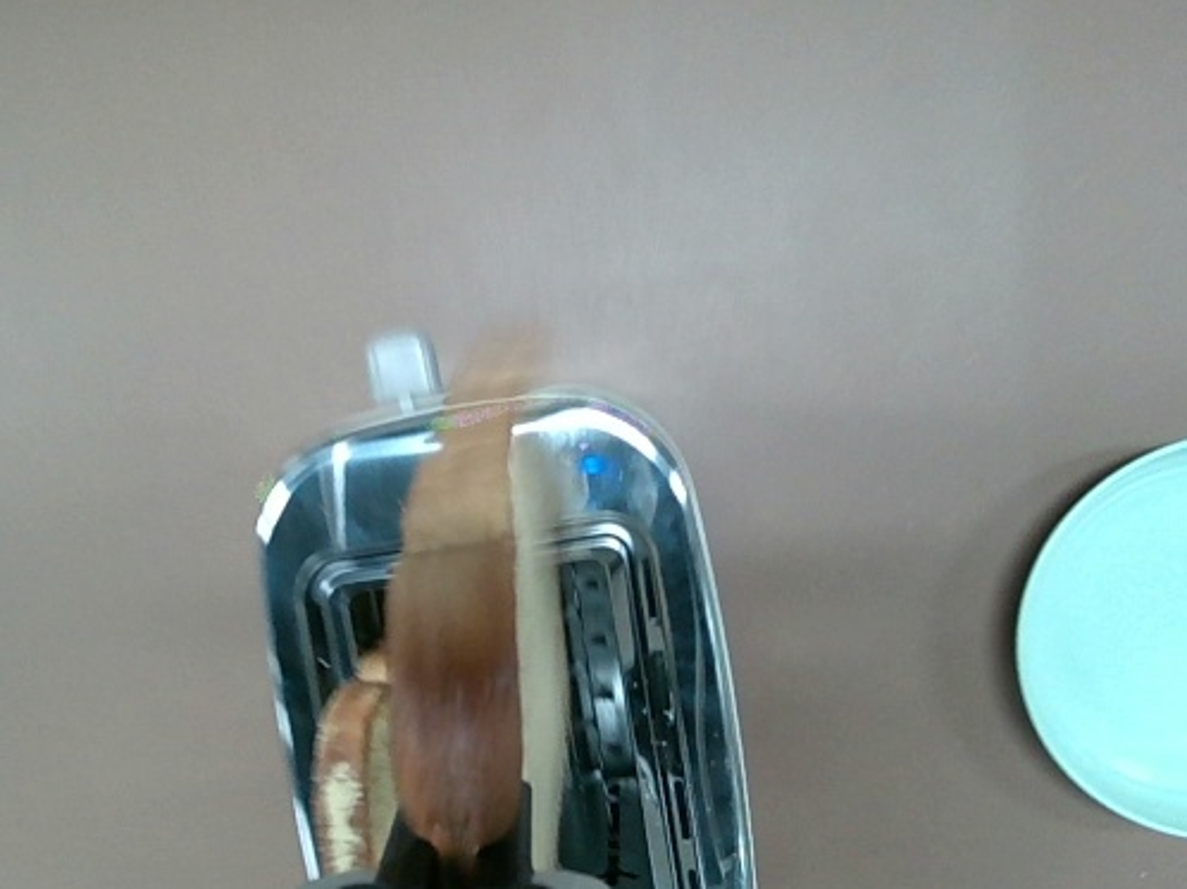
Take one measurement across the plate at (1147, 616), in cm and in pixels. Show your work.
Physical size ≈ 18.2 cm
Edges: (1147, 456), (1147, 825)
Size in pixels = 825 - 456 = 369 px
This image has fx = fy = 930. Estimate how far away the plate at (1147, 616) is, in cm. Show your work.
Distance from the camera = focal length · physical size / size in pixels = 930 · 18.2 / 369 = 45.9 cm
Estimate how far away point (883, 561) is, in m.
0.469
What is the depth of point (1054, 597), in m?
0.454
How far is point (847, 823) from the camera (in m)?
0.484
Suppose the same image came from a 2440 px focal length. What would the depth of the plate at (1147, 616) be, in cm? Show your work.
Distance from the camera = focal length · physical size / size in pixels = 2440 · 18.2 / 369 = 120.3 cm
